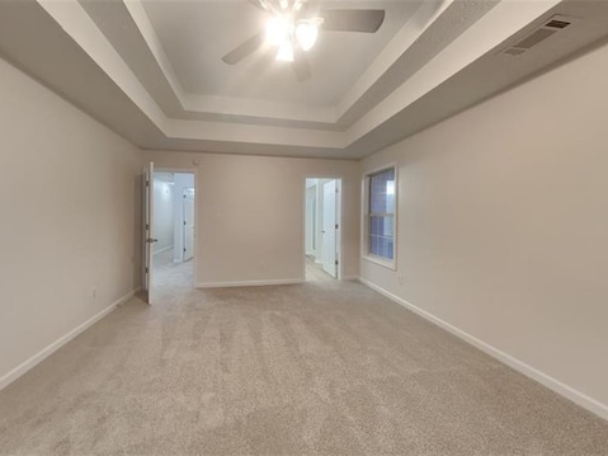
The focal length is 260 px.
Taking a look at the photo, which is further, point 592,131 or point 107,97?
point 107,97

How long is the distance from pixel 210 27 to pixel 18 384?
3.03 metres

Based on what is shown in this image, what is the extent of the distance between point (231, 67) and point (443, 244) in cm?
296

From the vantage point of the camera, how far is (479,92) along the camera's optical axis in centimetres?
246

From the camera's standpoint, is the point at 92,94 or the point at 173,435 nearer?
the point at 173,435

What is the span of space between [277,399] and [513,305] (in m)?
2.06

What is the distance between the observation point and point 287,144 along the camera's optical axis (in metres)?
3.98

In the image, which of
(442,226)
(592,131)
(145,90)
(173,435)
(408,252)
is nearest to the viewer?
(173,435)

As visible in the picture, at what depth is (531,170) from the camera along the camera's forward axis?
7.36ft

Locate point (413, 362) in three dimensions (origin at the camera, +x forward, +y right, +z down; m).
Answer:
(2.31, 0.88, 1.12)

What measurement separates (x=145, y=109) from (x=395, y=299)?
3931 mm

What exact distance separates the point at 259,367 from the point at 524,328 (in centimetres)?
212

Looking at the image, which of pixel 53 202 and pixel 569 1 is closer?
pixel 569 1

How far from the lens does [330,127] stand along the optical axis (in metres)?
4.01

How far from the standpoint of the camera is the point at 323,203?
652cm

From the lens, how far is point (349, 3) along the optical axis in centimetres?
198

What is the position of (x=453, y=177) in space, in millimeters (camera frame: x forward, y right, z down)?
(2981, 1542, -534)

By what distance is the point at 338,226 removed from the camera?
5082mm

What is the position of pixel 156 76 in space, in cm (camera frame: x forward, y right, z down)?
(240, -143, -145)

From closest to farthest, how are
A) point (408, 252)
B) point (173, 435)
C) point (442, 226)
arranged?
point (173, 435), point (442, 226), point (408, 252)

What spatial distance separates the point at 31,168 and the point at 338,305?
11.4ft

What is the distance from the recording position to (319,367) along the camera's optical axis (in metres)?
2.14

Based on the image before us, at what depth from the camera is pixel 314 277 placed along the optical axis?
5.20 meters
